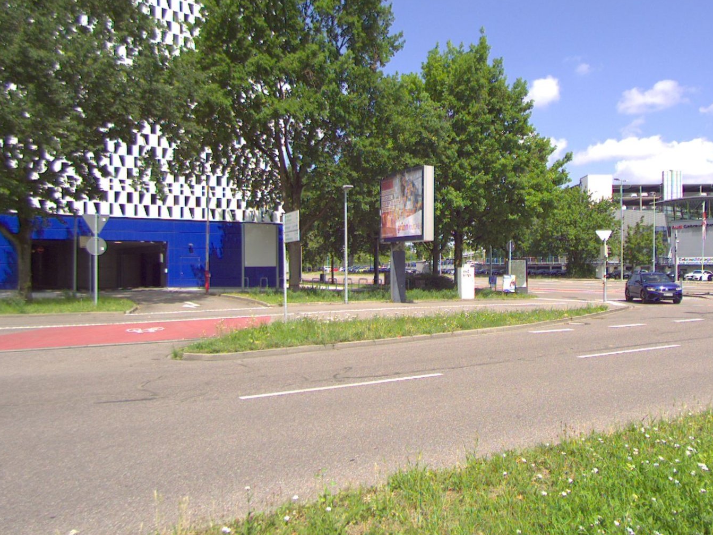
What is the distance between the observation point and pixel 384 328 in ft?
39.8

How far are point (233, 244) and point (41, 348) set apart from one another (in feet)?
92.0

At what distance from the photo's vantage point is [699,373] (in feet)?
22.8

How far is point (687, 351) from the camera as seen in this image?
350 inches

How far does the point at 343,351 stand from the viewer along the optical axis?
10.1m

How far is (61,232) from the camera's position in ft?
111

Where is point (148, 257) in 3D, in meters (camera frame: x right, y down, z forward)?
(-17.71, -0.79, 46.61)

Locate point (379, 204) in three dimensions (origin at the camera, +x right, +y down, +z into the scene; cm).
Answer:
(108, -272, 2332)

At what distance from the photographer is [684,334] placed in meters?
11.2

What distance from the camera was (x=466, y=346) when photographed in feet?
33.1

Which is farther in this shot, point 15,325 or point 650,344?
point 15,325

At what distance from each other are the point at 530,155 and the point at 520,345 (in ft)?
77.5

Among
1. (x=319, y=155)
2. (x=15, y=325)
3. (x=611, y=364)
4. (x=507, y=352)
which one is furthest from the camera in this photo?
(x=319, y=155)

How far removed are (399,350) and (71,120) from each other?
15.6 m

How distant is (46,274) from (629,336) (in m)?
44.1

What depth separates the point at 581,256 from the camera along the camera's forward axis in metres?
72.6

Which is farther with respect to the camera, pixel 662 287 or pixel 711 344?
pixel 662 287

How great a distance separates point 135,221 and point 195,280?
5.36 metres

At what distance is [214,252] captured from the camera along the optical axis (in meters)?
38.3

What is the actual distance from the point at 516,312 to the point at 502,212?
52.9ft

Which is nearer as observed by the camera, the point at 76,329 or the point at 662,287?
the point at 76,329

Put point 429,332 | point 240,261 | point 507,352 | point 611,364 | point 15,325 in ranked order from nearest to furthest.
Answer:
point 611,364 → point 507,352 → point 429,332 → point 15,325 → point 240,261

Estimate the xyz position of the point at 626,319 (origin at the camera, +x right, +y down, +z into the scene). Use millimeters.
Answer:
(8064, 1489, 15036)
